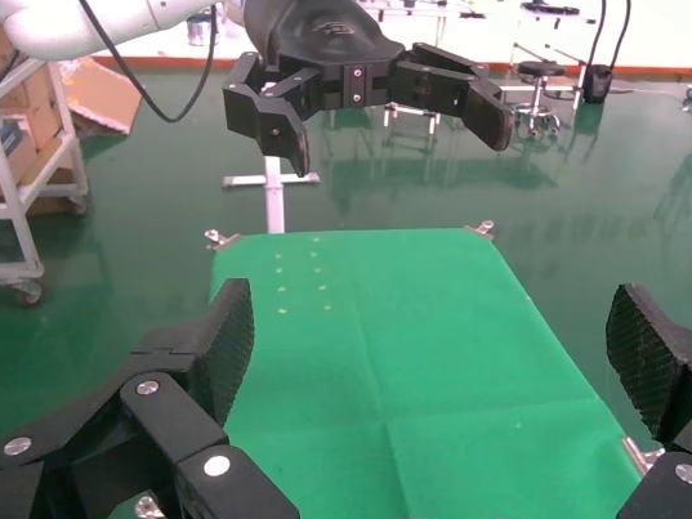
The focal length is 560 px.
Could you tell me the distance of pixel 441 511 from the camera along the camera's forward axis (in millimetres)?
674

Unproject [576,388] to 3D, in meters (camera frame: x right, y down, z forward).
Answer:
(0.359, 0.201, 0.841)

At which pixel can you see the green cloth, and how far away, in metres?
(389, 339), 0.960 metres

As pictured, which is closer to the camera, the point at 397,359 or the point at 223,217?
the point at 397,359

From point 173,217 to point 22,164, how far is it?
700 millimetres

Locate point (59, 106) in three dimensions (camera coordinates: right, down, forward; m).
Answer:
(-1.126, -0.608, 2.341)

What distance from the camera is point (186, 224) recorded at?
2.525 meters

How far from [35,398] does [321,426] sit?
4.006 feet

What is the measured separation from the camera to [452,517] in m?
0.666

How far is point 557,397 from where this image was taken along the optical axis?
827 mm

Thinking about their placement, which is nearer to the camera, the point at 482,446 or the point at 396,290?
the point at 482,446

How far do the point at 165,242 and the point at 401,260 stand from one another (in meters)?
1.489

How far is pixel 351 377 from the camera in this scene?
88.1cm

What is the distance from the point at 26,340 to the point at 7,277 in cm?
23.9

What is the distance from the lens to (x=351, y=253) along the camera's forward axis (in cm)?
119.6

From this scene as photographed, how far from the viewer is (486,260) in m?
1.162

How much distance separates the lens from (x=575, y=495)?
67.8cm
